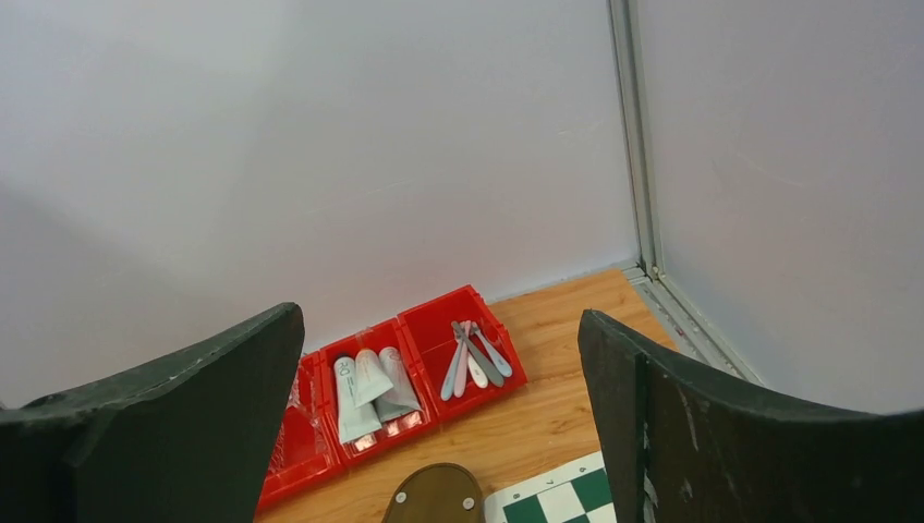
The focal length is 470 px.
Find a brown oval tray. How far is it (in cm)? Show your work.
Position in the image: (435, 500)
Edges: (394, 493), (482, 493)
Apparent size = 482 − 394 = 88 px
Actual size ≈ 9.5 cm
Distance from the camera = focal length × actual size / apparent size = 470 × 9.5 / 88 = 50.7 cm
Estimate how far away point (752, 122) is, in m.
0.438
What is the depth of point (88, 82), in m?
0.620
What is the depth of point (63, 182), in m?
0.676
